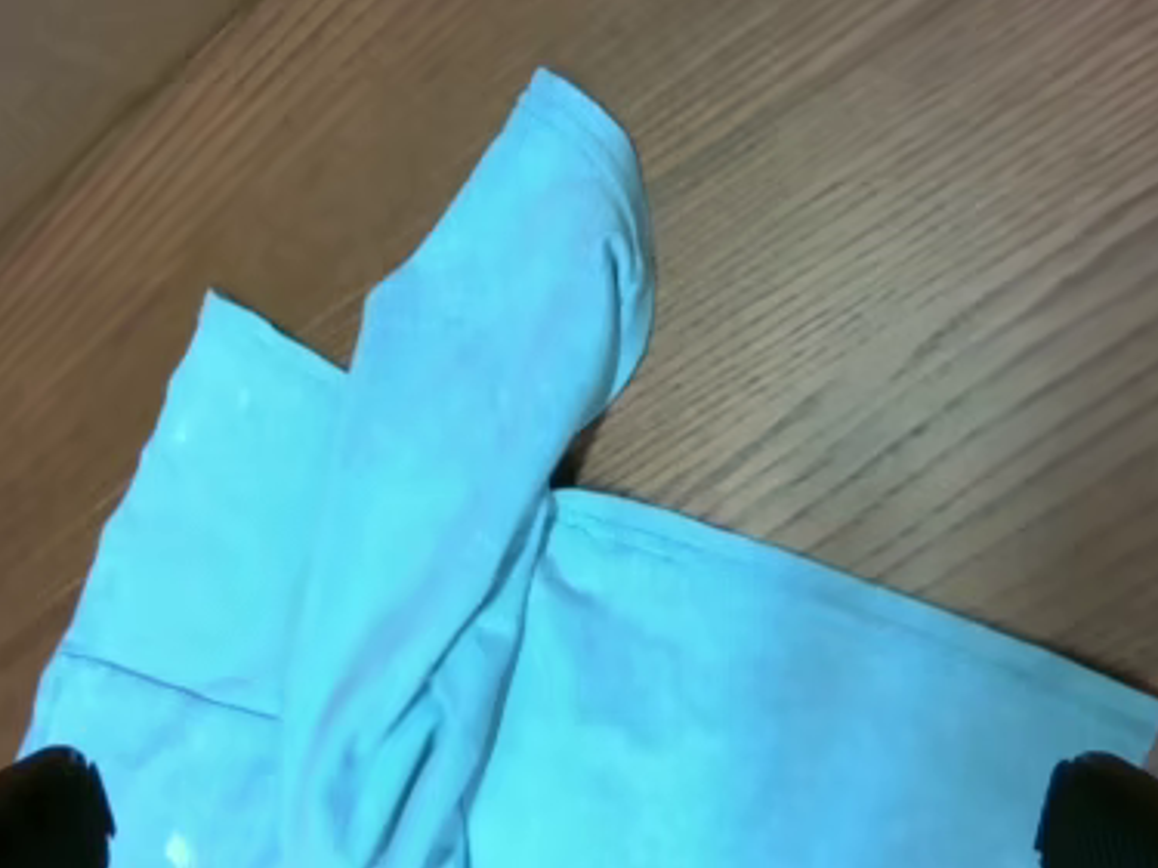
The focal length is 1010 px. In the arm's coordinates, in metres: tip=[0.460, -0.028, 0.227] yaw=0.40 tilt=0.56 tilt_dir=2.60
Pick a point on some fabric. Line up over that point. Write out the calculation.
Fabric: at (529, 745)
Where the gripper would land: (836, 561)
Gap right in the picture ≈ -0.104 m
Gap up in the picture ≈ -0.069 m
Picture right, in the arm's axes = (cos(yaw), sin(yaw)) = (cos(0.40), sin(0.40)) = (0.921, 0.389)
Picture up, in the arm's axes = (-sin(yaw), cos(yaw)) = (-0.389, 0.921)
Move = gap right · picture right + gap up · picture up = -0.104 · (0.921, 0.389) + (-0.069) · (-0.389, 0.921) = (-0.069, -0.104) m
Goal = tip + move = (0.460, -0.028) + (-0.069, -0.104) = (0.391, -0.132) m
Length of the move = √((-0.069)² + (-0.104)²) = 0.125 m
Already lined up (within 0.02 m)? 0.125 ≥ 0.02, so no
